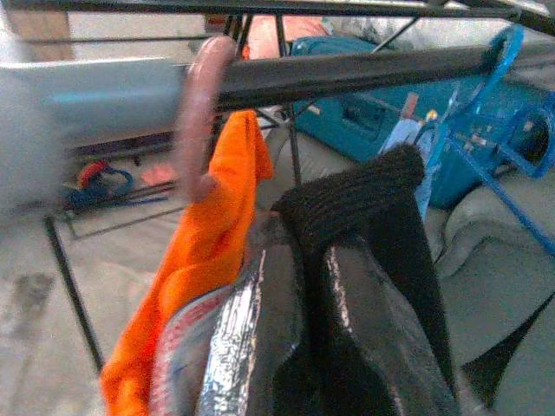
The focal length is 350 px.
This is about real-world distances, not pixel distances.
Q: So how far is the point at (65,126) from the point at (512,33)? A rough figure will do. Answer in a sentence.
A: Between the point at (65,126) and the point at (512,33), the distance is 0.26 m.
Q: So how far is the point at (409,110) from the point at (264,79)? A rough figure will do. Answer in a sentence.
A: Between the point at (409,110) and the point at (264,79), the distance is 0.68 m.
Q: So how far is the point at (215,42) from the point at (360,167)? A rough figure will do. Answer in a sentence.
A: Between the point at (215,42) and the point at (360,167), the distance is 0.05 m.
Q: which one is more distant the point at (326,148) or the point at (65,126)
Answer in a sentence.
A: Of the point at (326,148) and the point at (65,126), the one farther from the camera is the point at (326,148).
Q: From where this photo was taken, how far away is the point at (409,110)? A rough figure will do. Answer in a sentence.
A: The point at (409,110) lies at roughly 0.72 m from the camera.
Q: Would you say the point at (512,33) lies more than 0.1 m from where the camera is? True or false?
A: true
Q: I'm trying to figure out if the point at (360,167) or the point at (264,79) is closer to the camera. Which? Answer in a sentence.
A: Of the point at (360,167) and the point at (264,79), the one in front from the camera's view is the point at (360,167).
